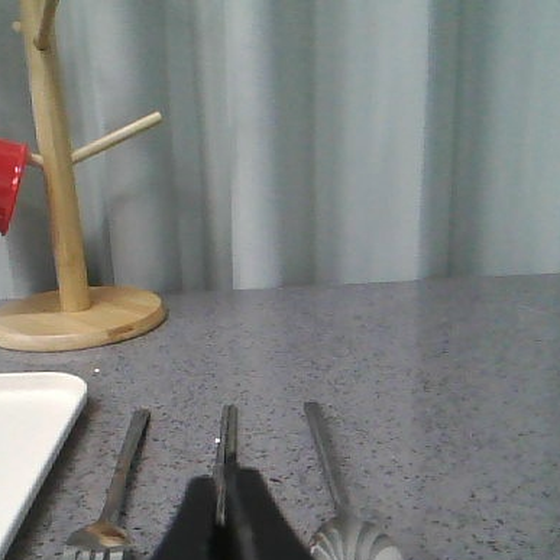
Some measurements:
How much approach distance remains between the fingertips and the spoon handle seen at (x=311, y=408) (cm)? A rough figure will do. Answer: 27 cm along the approach axis.
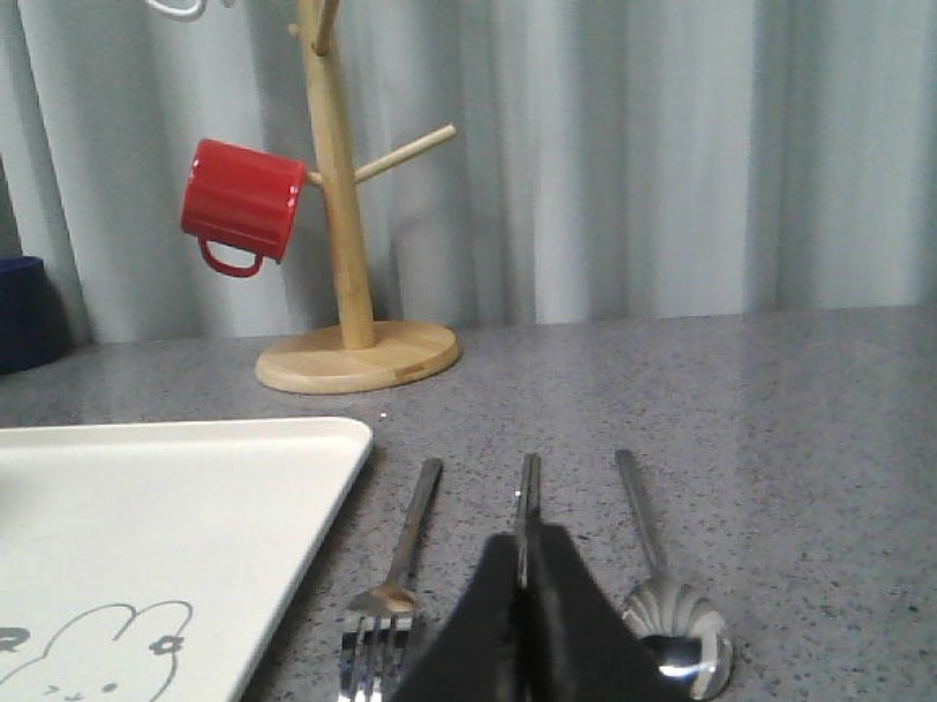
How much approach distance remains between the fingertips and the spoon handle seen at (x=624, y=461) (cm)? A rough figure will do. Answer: 27 cm along the approach axis.
